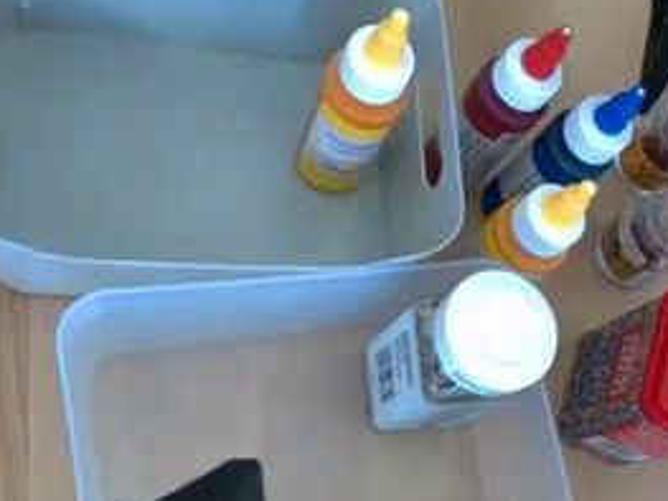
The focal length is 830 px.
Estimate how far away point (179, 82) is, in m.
0.388
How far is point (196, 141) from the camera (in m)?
0.385
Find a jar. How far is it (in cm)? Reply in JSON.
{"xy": [466, 349], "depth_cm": 29.3}
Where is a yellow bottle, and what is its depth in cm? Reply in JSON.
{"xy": [374, 62], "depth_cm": 31.1}
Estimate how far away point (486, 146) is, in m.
0.381
